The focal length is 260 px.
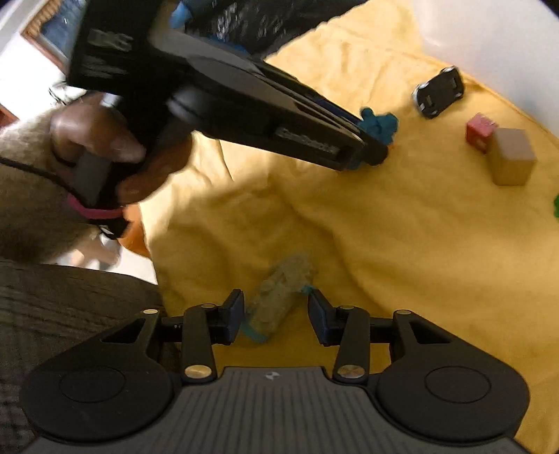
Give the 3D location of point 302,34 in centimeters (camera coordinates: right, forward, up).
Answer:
(6.6, 56.0, 56.4)

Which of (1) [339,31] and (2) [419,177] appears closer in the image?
(2) [419,177]

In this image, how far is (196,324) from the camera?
0.080m

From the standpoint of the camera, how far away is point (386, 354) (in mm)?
127

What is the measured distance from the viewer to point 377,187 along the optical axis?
6.92 inches

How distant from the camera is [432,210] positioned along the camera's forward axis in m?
0.151

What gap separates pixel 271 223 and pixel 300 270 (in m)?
0.049

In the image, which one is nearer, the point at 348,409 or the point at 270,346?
the point at 348,409

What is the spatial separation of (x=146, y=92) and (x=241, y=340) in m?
0.166

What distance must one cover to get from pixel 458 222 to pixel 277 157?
16.0cm

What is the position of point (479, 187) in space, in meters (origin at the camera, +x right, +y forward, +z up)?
(0.140, 0.140, 0.034)

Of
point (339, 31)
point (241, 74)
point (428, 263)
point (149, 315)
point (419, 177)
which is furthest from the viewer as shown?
point (339, 31)

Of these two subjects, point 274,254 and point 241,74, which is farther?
point 274,254

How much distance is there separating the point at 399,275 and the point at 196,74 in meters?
0.149

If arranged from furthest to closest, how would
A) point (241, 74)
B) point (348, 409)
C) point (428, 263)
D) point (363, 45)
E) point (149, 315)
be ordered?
point (363, 45) → point (428, 263) → point (241, 74) → point (149, 315) → point (348, 409)

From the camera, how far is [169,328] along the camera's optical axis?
0.085 m

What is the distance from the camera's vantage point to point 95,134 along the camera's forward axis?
0.299ft

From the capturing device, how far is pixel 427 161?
16.5 centimetres

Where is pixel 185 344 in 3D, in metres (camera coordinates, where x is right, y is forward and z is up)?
(-0.027, 0.068, -0.031)

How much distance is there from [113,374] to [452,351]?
9.1 centimetres

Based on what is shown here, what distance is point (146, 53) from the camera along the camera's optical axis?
0.246 feet

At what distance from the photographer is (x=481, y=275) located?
120 mm

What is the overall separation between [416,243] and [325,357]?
0.092m
